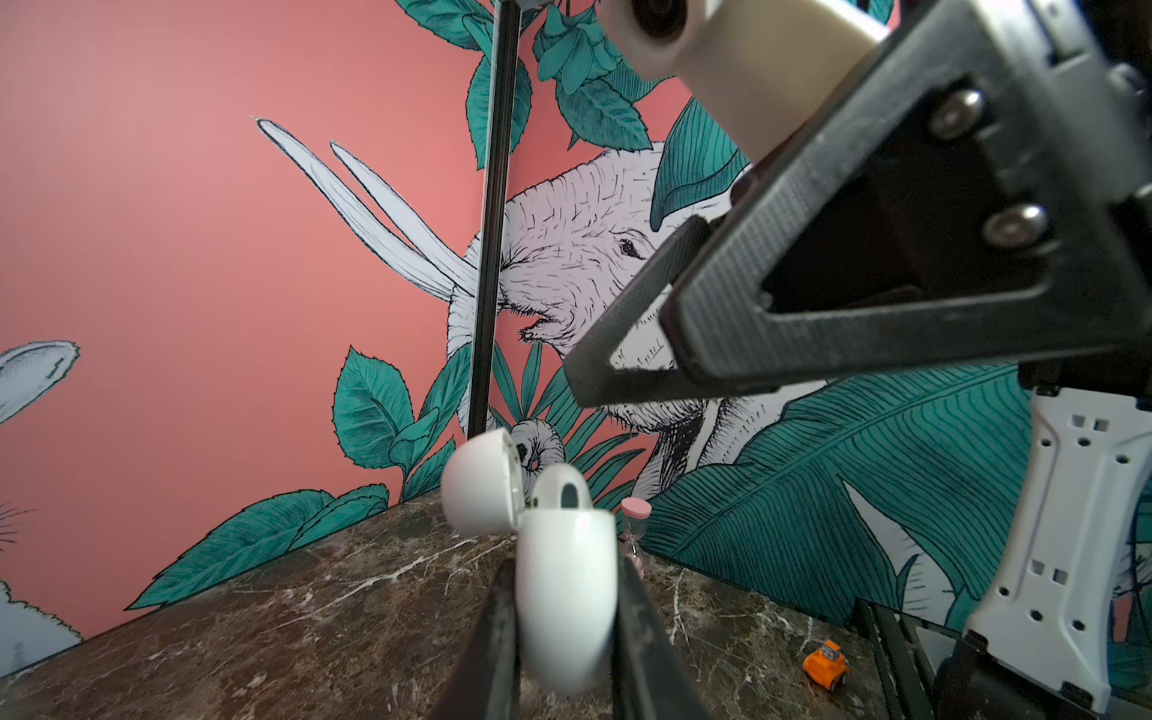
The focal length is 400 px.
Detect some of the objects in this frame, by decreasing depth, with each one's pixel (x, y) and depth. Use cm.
1. clear bottle pink cap: [635, 508], 58.4 cm
2. small orange object: [827, 665], 44.1 cm

